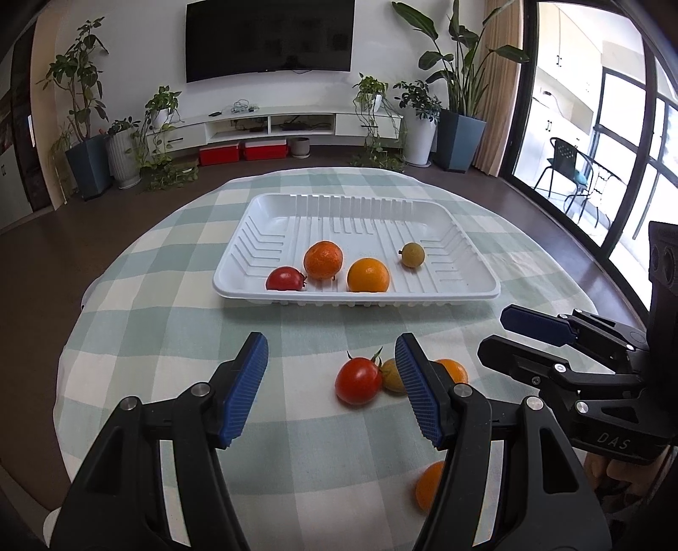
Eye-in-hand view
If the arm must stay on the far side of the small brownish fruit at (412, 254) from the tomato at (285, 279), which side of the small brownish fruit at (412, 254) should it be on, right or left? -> Right
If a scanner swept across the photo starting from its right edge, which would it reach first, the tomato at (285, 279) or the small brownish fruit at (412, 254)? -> The small brownish fruit
